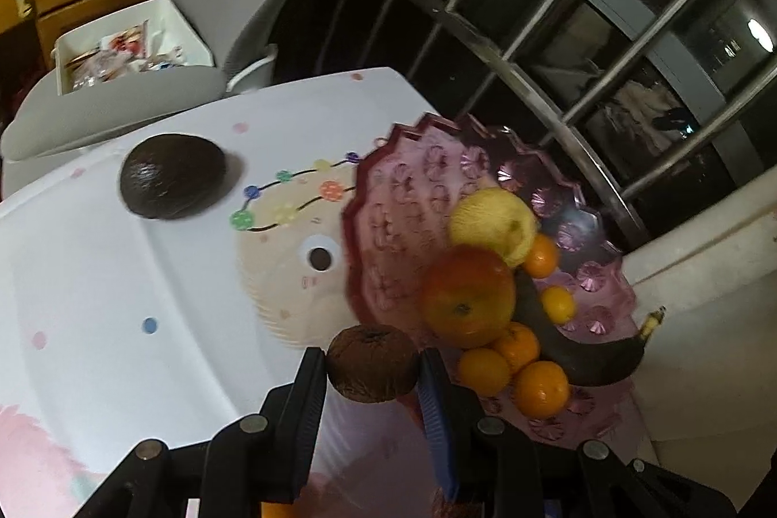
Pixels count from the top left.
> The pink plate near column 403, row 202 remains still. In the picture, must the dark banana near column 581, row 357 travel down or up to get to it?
Up.
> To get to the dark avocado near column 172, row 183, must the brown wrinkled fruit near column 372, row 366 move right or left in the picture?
Left.
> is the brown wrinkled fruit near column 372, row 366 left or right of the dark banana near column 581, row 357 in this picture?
Left.
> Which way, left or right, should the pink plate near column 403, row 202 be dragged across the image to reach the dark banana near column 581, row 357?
Right.
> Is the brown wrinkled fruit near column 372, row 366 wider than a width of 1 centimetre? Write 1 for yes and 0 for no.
1
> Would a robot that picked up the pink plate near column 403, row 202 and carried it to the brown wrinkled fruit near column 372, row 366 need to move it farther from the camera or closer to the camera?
Closer.
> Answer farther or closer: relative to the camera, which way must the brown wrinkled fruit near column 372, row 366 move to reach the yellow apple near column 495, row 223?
Farther.
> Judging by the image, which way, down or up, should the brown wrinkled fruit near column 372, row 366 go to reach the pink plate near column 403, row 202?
Up.
